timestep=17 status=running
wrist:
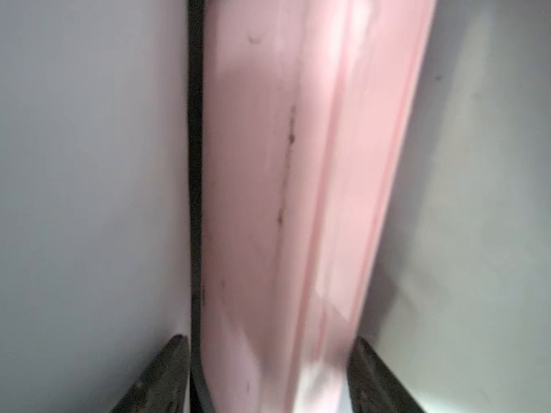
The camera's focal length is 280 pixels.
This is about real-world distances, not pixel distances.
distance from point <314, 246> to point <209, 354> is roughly 3 inches
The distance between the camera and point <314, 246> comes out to 3 inches.
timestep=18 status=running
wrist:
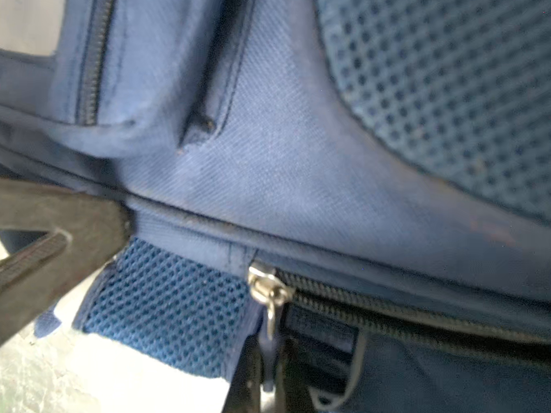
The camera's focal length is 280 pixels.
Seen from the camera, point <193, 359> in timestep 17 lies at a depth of 3 inches.
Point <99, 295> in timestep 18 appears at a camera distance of 4 inches.
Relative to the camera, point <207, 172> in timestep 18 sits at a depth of 3 inches.
